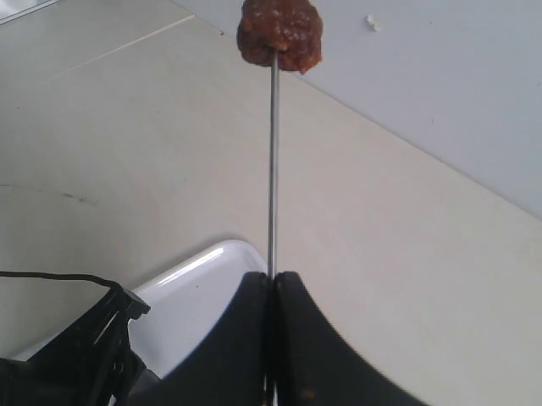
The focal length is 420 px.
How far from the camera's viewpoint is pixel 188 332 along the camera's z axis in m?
0.362

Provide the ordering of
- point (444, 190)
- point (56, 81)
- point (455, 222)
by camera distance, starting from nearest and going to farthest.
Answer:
point (455, 222) → point (444, 190) → point (56, 81)

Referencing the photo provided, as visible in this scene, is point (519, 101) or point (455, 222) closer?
point (519, 101)

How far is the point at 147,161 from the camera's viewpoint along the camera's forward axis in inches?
21.93

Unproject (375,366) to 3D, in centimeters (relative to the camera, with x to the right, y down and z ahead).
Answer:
(8.0, 13.6, 31.7)

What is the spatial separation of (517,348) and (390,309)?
91mm

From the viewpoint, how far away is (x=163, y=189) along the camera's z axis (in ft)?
1.679

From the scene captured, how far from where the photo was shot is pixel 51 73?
81.1cm

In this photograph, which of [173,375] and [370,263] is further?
[370,263]

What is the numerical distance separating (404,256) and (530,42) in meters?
0.197

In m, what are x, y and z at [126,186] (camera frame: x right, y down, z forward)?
(-0.180, 0.000, 0.527)

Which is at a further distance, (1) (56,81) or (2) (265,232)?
(1) (56,81)

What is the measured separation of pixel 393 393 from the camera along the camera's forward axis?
64 mm

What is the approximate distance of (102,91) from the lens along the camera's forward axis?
2.364 feet

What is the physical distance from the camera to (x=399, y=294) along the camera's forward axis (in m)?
0.355

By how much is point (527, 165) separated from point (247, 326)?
0.368 metres

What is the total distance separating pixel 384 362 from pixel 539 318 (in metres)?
0.123

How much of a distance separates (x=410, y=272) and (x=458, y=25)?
21.8 centimetres

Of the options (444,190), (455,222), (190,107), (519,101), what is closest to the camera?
(519,101)

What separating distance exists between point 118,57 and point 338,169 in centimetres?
54.4

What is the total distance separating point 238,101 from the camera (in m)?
0.623

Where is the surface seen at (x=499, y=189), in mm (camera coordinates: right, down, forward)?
(223, 3, 409)

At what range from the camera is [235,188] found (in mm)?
488
